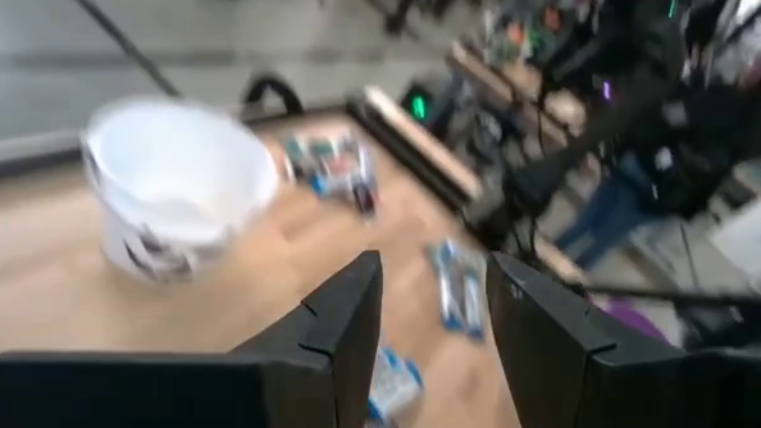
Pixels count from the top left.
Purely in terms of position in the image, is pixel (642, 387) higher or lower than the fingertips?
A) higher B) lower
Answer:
B
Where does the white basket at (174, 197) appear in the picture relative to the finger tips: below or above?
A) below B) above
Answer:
B
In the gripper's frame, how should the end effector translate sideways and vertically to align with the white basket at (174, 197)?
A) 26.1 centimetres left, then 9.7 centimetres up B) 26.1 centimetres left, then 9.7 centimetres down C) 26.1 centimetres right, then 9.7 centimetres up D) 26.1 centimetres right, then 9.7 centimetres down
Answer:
B
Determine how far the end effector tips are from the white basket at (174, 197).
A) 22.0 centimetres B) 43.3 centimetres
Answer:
B
